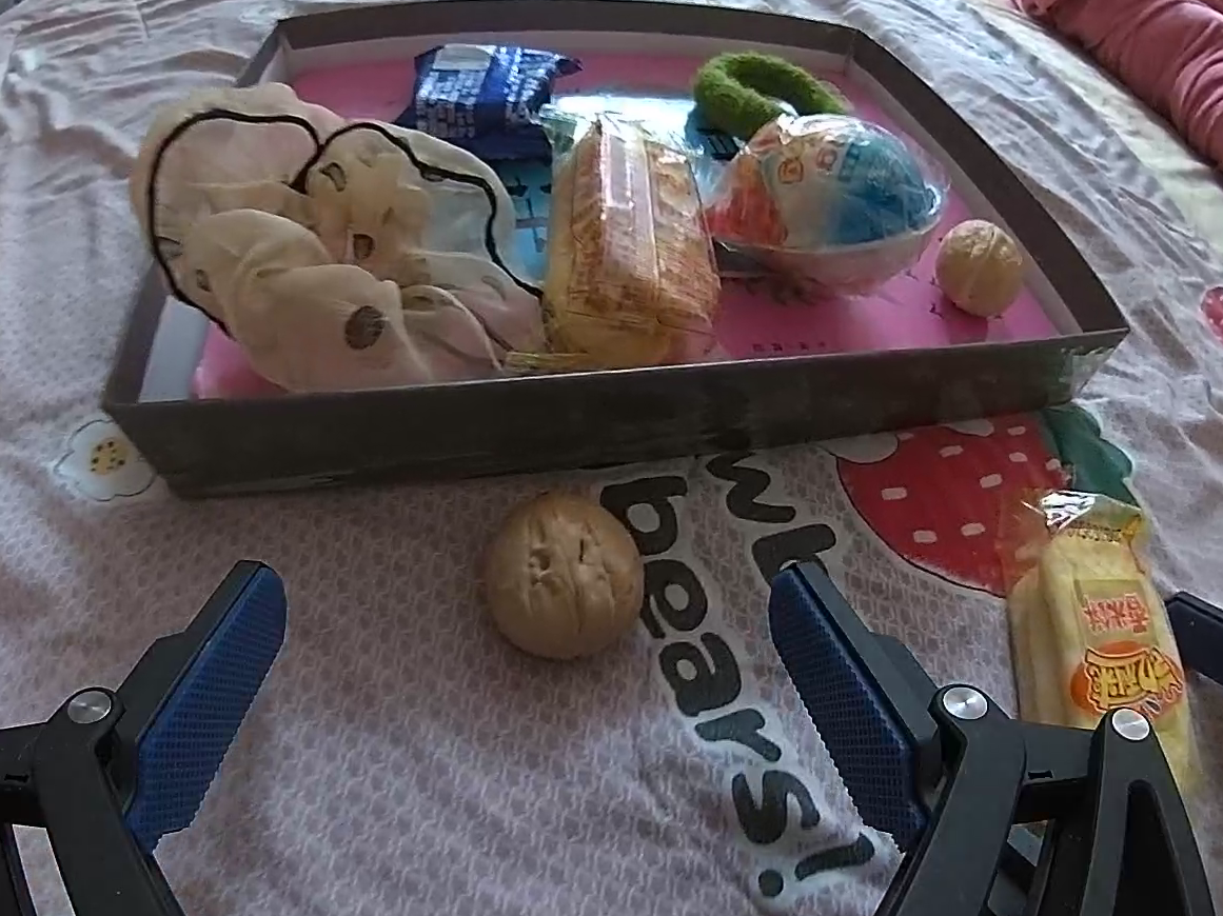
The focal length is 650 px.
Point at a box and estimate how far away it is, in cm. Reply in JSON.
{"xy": [606, 409], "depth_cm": 14.0}
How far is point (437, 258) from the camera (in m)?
0.16
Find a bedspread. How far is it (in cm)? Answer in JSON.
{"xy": [387, 771], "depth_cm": 10.8}
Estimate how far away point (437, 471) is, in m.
0.15
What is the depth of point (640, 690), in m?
0.12
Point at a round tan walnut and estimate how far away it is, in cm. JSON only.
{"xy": [563, 574], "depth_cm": 12.0}
